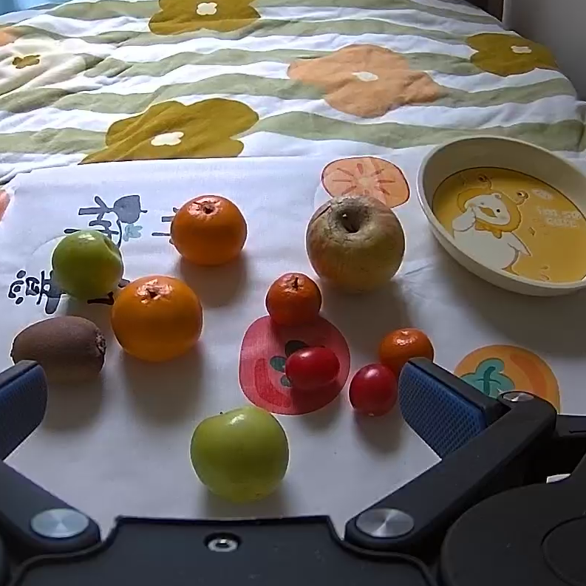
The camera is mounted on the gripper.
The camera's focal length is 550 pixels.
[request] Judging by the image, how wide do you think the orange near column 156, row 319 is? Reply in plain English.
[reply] Around 2.4 inches, I'd say.
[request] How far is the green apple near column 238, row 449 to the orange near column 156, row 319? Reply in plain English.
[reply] About 4.2 inches, straight-line.
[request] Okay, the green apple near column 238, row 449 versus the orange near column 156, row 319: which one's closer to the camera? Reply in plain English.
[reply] The green apple is nearer.
